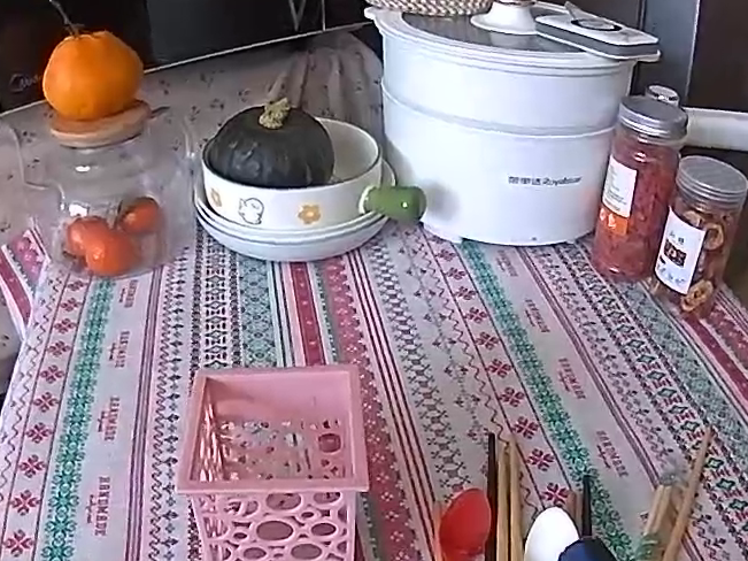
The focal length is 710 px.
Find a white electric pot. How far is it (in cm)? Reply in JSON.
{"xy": [502, 106], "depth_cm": 49.0}
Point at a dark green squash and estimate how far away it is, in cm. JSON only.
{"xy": [279, 147], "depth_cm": 54.1}
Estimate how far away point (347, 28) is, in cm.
82.7
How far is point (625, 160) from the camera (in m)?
0.488
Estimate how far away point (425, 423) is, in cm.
43.6
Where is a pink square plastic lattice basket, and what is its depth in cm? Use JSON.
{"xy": [272, 459], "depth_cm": 36.5}
